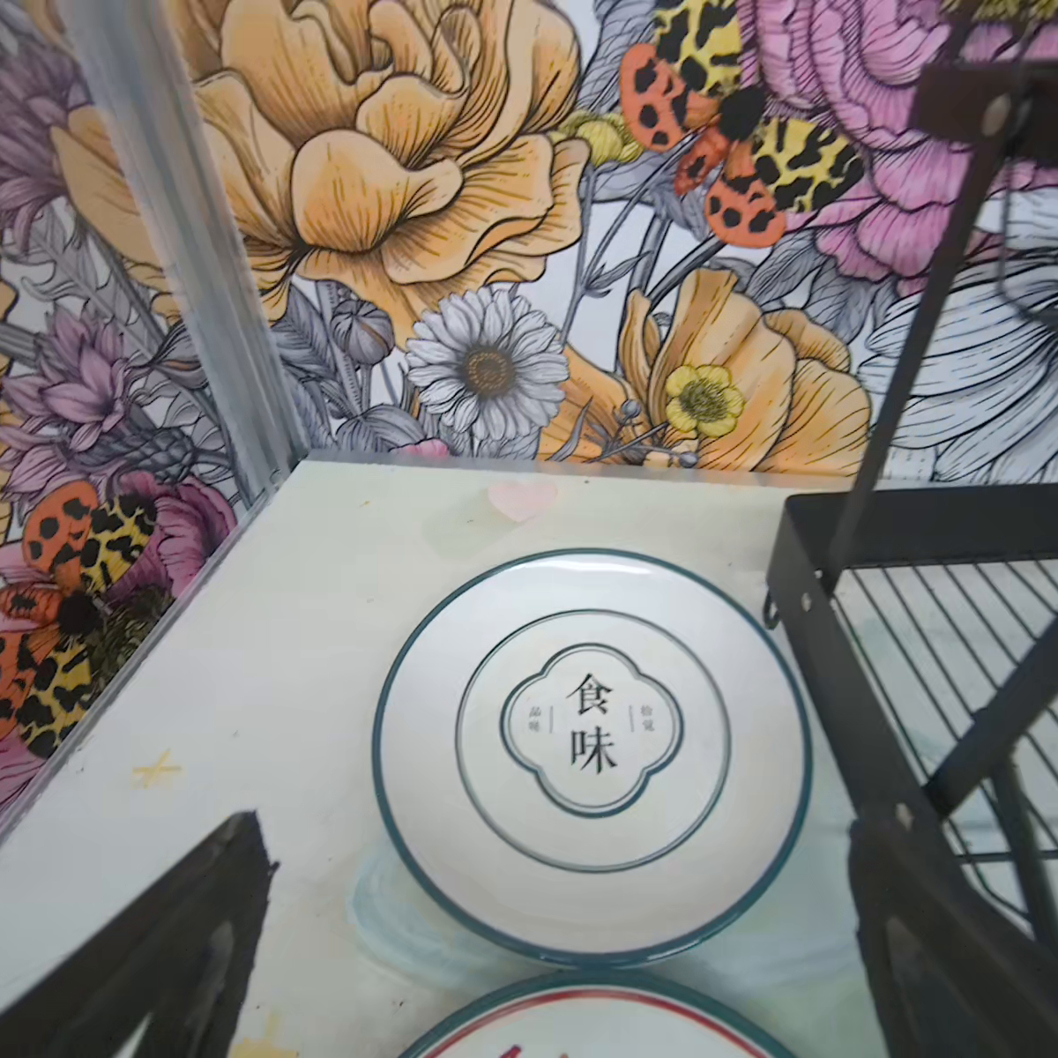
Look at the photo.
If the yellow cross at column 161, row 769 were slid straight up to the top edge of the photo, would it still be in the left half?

yes

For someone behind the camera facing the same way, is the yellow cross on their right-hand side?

no

